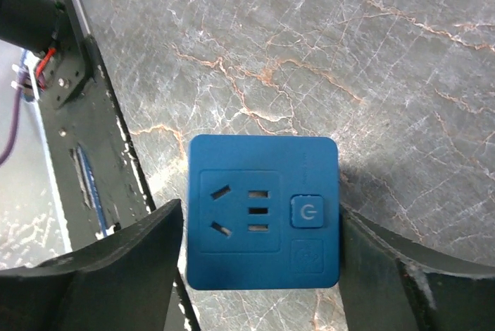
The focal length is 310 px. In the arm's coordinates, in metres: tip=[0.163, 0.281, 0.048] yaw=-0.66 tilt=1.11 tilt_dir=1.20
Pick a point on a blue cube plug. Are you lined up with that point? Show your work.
Blue cube plug: pixel (262, 212)
Spot straight below the gripper: (255, 204)
Error right in the picture ≈ 0.022 m
Error up in the picture ≈ -0.003 m
Picture right, in the arm's axes = (cos(yaw), sin(yaw)) = (cos(-0.66), sin(-0.66)) = (0.790, -0.613)
Picture up, in the arm's axes = (-sin(yaw), cos(yaw)) = (0.613, 0.790)
Move = error right × picture right + error up × picture up = 0.022 × (0.790, -0.613) + (-0.003) × (0.613, 0.790) = (0.016, -0.016) m
New position = tip + move = (0.163, 0.281) + (0.016, -0.016) = (0.179, 0.265) m
Distance to move = √(0.016² + (-0.016)²) = 0.023 m
Lined up (within 0.02 m)? 0.023 ≥ 0.02, so no
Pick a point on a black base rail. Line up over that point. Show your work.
Black base rail: pixel (103, 163)
Spot straight below the gripper: (255, 204)
Error right in the picture ≈ -0.198 m
Error up in the picture ≈ 0.044 m
Picture right, in the arm's axes = (cos(yaw), sin(yaw)) = (cos(-0.66), sin(-0.66)) = (0.790, -0.613)
Picture up, in the arm's axes = (-sin(yaw), cos(yaw)) = (0.613, 0.790)
Move = error right × picture right + error up × picture up = -0.198 × (0.790, -0.613) + 0.044 × (0.613, 0.790) = (-0.129, 0.156) m
New position = tip + move = (0.163, 0.281) + (-0.129, 0.156) = (0.034, 0.437) m
Distance to move = √((-0.129)² + 0.156²) = 0.202 m
Lined up to begin with (within 0.02 m)? 0.202 ≥ 0.02, so no
